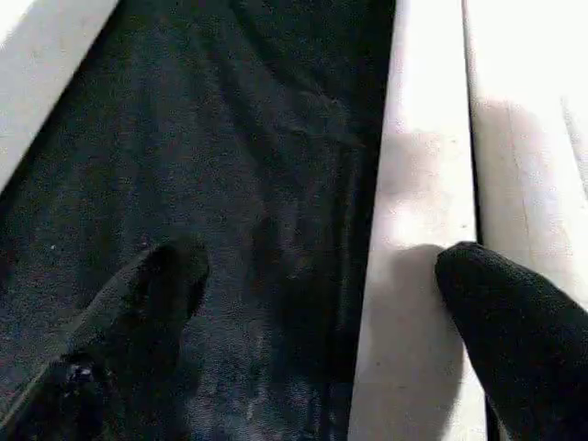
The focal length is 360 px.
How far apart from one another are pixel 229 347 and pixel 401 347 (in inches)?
2.73

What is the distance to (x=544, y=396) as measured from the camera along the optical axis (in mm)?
61

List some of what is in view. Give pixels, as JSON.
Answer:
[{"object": "leg", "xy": [413, 184]}]

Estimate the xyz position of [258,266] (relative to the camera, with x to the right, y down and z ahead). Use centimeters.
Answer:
(-1.5, 1.9, 15.3)

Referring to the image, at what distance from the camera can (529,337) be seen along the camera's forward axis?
0.067 m

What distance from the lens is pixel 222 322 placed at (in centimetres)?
14.3

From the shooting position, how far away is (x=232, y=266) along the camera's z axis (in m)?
0.152

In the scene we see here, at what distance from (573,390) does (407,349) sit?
42mm

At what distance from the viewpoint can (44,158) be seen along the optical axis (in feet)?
0.529

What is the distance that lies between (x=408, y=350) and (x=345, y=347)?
1.87 inches

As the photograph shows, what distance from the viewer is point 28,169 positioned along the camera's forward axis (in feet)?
0.528

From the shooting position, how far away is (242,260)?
0.154 m

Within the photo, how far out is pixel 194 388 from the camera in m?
0.133

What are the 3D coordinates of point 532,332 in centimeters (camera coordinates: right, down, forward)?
(4.4, 2.0, 6.7)

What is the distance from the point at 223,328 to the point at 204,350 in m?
0.011
